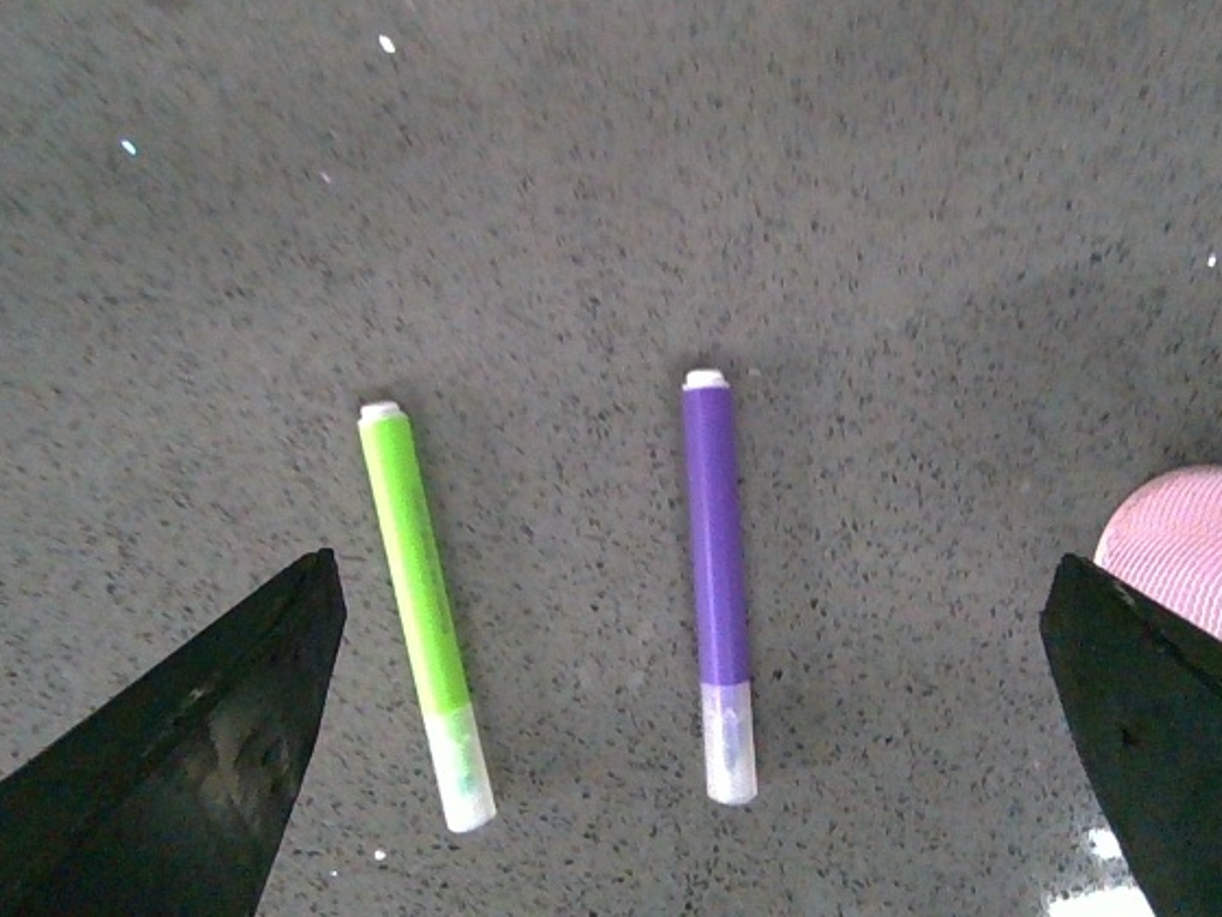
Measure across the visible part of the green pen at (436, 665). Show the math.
Physical span ≈ 13.3 cm
Opposite edges: (379, 405), (473, 829)
Apparent span = √((473 - 379)² + (829 - 405)²) = 434 px
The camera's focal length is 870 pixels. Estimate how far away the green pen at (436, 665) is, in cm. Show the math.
Depth = focal length · physical span / apparent span = 870 · 13.3 / 434 = 26.7 cm
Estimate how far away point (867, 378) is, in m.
0.286
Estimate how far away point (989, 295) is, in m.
0.290
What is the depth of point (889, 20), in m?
0.301
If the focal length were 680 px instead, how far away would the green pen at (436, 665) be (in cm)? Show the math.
Depth = focal length · physical span / apparent span = 680 · 13.3 / 434 = 20.8 cm
